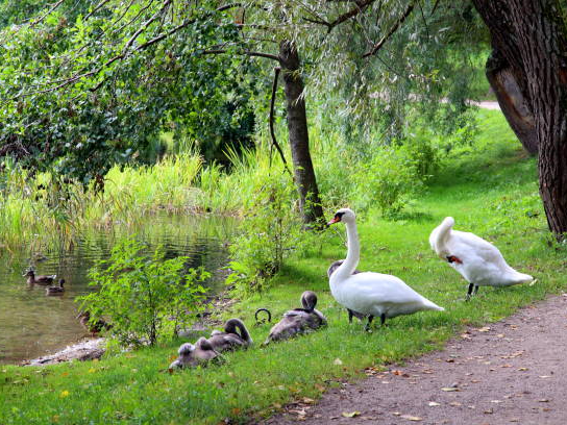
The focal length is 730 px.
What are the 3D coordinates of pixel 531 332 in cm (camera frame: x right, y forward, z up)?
(300, 882, -146)

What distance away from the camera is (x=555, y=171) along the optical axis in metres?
13.2

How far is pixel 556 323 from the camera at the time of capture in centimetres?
918

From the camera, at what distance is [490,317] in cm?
943

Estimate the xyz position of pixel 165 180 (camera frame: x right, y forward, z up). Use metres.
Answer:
(-5.02, 31.00, 1.35)

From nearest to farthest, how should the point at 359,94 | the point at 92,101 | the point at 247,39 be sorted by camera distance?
the point at 92,101 < the point at 247,39 < the point at 359,94

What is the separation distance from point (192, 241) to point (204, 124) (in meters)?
9.94

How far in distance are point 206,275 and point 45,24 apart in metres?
7.10

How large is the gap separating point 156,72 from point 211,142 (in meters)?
25.6

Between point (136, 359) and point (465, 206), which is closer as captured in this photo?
point (136, 359)

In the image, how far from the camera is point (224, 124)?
15451mm

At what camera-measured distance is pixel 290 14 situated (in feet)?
46.0

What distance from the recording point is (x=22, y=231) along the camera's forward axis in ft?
71.1

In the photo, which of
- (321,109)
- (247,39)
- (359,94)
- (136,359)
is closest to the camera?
(136,359)

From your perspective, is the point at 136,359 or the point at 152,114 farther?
the point at 152,114

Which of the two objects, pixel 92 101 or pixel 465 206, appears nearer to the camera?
pixel 92 101

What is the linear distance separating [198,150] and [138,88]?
2172 centimetres

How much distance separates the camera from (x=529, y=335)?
8713mm

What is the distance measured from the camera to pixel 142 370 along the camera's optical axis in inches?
342

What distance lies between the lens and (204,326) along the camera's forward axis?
1329 cm

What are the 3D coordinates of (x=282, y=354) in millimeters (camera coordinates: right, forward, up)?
(-6, 8391, -1635)

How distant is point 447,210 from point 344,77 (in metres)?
7.61

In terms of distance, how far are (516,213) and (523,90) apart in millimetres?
4204
